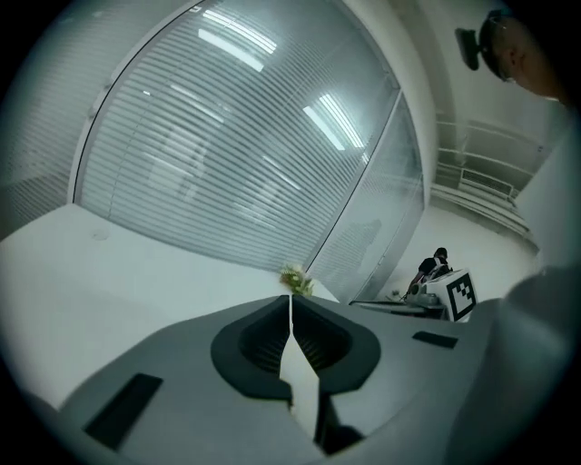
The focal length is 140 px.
Operator: depth from camera for the blinds at (182, 182)
Robot: 34.1 centimeters
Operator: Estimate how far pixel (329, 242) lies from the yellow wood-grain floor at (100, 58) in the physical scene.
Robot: I can't answer that: there isn't a yellow wood-grain floor in the photo.
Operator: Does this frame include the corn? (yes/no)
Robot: no
